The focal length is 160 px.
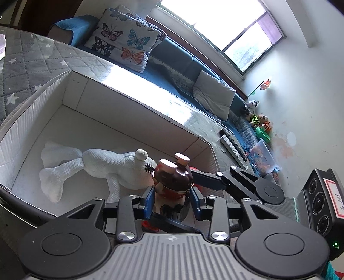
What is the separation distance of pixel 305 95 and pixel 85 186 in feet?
8.527

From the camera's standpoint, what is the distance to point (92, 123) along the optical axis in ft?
0.771

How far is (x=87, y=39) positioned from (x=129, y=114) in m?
1.326

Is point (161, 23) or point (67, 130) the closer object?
point (67, 130)

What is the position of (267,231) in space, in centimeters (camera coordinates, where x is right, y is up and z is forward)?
(4.3, -3.7, 5.7)

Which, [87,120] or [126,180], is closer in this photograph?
[126,180]

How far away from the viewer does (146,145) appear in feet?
0.945

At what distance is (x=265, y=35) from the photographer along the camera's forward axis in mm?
2030

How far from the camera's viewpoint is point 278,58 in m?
2.044

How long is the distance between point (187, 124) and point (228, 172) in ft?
0.934

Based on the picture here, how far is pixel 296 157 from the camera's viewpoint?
1.587 metres

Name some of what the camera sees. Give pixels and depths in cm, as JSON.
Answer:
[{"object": "figurine", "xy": [172, 183], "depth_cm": 14.7}]

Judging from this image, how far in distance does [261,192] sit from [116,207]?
0.159 m

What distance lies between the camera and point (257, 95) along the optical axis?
90.71 inches

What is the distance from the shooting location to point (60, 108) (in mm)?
203

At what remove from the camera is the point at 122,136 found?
0.264 metres

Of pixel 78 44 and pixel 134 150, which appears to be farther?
pixel 78 44

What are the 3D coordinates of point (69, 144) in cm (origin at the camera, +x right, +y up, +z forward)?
(-14.3, 1.0, 18.8)
